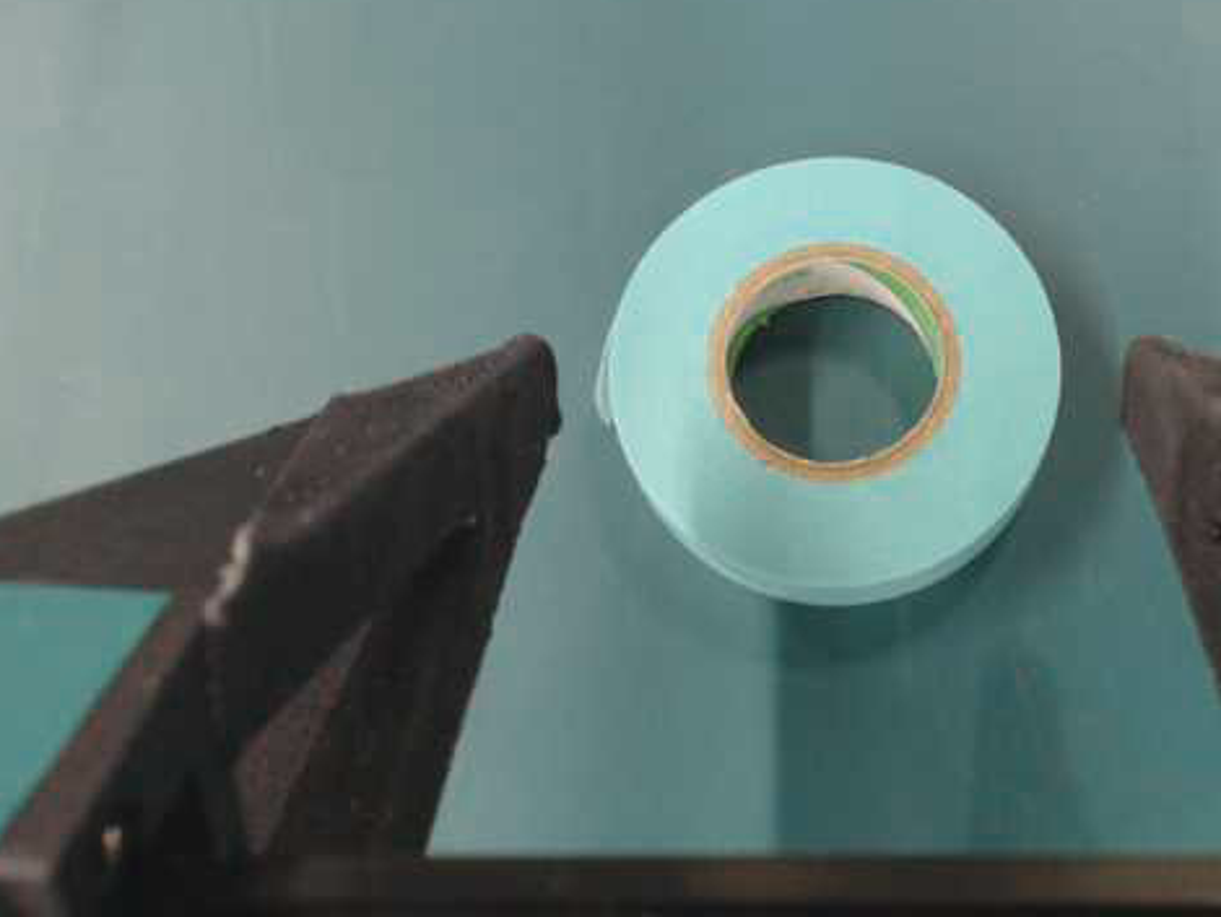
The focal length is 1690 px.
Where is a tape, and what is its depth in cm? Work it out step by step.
Pixel: (804, 528)
Endpoints: (676, 220), (992, 536)
Apparent size = √((992 - 676)² + (536 - 220)²) = 447 px
Physical size ≈ 5.4 cm
Distance from the camera = focal length × physical size / apparent size = 1690 × 5.4 / 447 = 20.4 cm
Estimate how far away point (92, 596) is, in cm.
8.8
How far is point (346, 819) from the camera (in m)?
0.12
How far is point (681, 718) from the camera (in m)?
0.20
